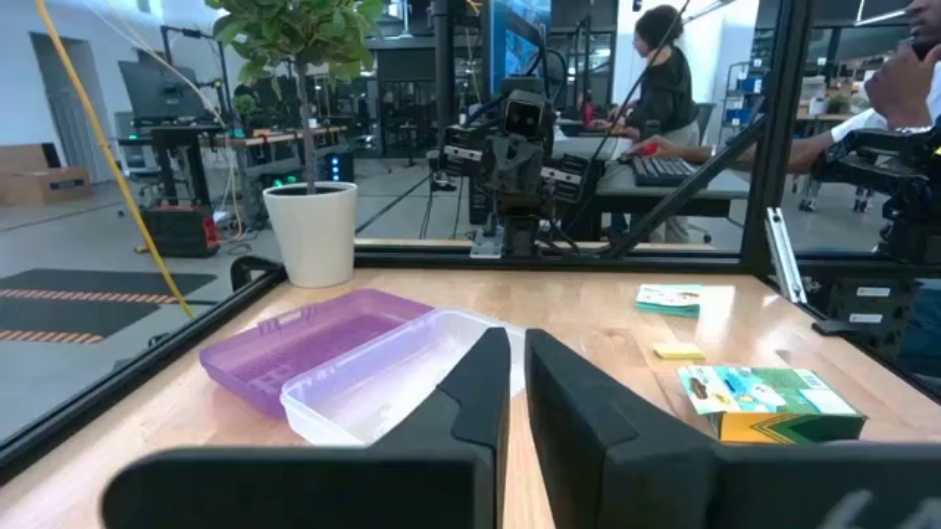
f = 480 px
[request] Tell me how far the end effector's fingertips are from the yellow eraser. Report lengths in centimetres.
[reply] The distance separating the yellow eraser from the fingertips is 44.3 centimetres.
